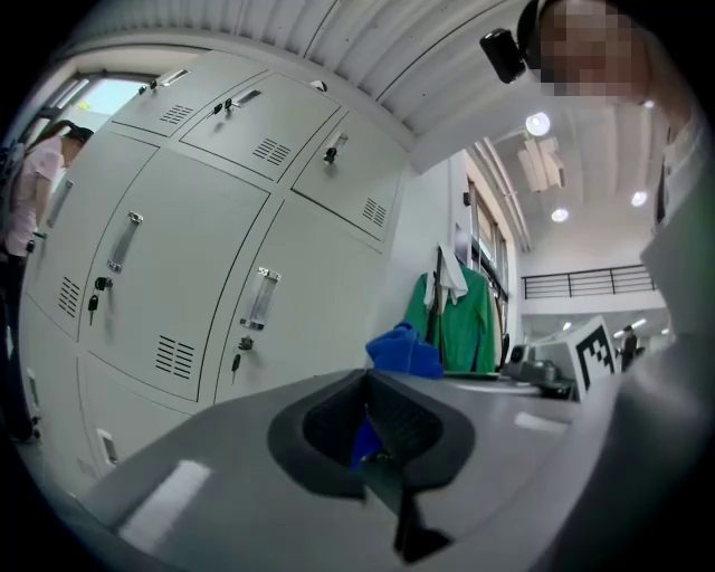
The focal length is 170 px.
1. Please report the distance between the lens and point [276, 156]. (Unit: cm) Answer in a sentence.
Point [276, 156] sits 29.5 cm from the camera.
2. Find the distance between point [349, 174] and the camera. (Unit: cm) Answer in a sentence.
The camera sees point [349, 174] at a depth of 39.2 cm.
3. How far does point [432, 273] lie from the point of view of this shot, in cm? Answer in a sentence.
From where the picture was taken, point [432, 273] is about 99.2 cm away.
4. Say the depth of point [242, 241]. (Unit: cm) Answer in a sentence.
The estimated depth of point [242, 241] from the camera is 26.4 cm.
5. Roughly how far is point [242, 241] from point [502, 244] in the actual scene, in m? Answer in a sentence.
The Euclidean distance from point [242, 241] to point [502, 244] measures 5.956 m.
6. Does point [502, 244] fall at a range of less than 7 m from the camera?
Yes
